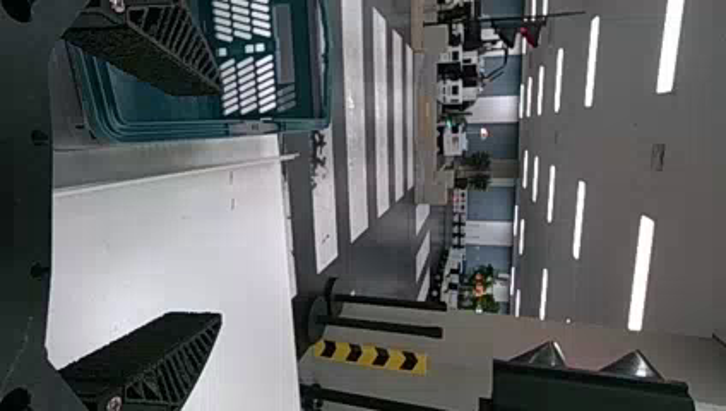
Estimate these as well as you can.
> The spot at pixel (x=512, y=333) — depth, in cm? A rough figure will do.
270 cm.
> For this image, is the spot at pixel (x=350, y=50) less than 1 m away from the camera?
Nope.
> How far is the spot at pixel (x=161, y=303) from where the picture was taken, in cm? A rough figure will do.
41 cm.
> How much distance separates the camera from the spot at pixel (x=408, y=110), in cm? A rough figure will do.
579 cm.
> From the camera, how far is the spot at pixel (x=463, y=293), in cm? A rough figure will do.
1036 cm.
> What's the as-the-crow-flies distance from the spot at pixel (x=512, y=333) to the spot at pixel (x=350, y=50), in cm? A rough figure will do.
260 cm.
